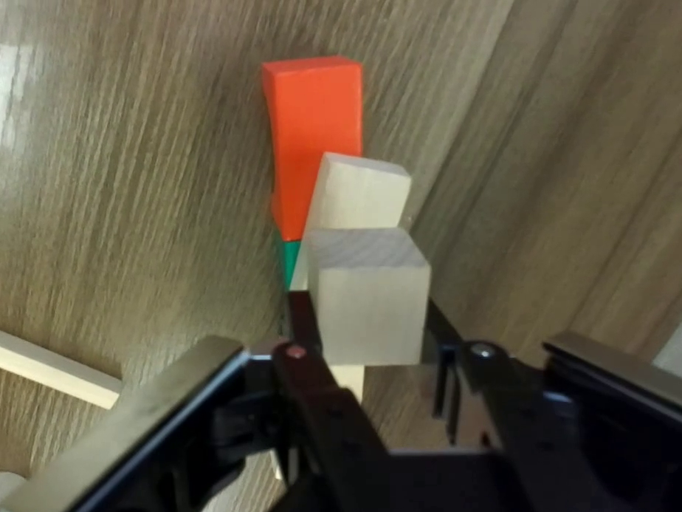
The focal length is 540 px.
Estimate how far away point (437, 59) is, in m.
0.205
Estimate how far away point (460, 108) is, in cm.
21.4
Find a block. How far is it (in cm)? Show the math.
Location: (312, 87)
Edges: (274, 151), (361, 145)
Span in the image = sqrt((361 - 274)^2 + (151 - 145)^2) = 87 px
Actual span: about 3.0 cm
Depth = focal length * actual span / span in the image = 540 * 3.0 / 87 = 18.6 cm
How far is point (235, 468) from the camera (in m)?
0.122
